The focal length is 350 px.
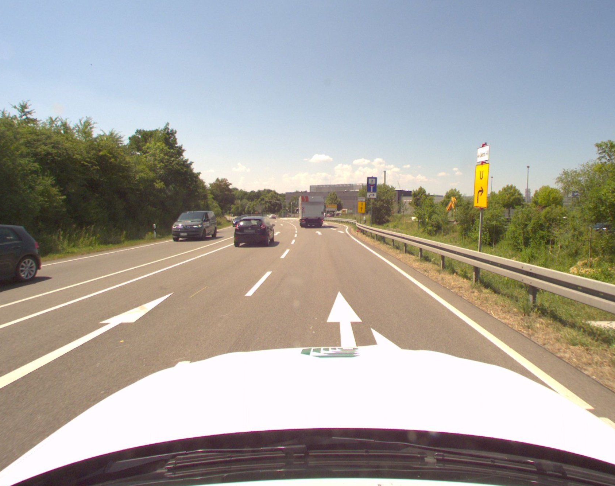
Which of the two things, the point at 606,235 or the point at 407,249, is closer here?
the point at 407,249

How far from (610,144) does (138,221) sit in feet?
98.7

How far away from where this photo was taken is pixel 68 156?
20.6 metres

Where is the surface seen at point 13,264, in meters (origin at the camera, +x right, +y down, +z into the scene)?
(-6.85, 0.47, 8.72)

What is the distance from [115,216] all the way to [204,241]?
25.8 feet

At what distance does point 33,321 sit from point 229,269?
16.2ft

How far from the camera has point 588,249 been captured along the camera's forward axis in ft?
64.5

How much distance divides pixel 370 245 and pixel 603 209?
11.0 metres

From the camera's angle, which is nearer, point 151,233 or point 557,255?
point 557,255

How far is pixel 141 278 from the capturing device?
9.16 metres

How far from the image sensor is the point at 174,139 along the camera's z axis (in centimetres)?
3287

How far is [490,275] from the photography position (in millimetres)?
7909

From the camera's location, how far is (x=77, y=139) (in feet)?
73.5

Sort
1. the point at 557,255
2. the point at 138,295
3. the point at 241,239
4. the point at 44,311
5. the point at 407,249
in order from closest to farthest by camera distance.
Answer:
the point at 44,311, the point at 138,295, the point at 407,249, the point at 241,239, the point at 557,255

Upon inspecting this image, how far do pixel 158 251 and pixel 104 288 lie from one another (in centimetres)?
919

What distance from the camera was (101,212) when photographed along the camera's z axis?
2416cm

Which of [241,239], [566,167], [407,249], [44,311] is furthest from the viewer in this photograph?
[566,167]

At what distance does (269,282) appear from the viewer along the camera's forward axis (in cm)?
829

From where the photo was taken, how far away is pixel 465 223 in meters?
33.1

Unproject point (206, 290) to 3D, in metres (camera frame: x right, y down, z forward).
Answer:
(-2.06, 0.95, 7.50)

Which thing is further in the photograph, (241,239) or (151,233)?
(151,233)

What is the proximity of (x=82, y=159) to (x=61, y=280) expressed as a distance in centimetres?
1512

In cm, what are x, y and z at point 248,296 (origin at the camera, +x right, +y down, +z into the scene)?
(-110, 98, 687)
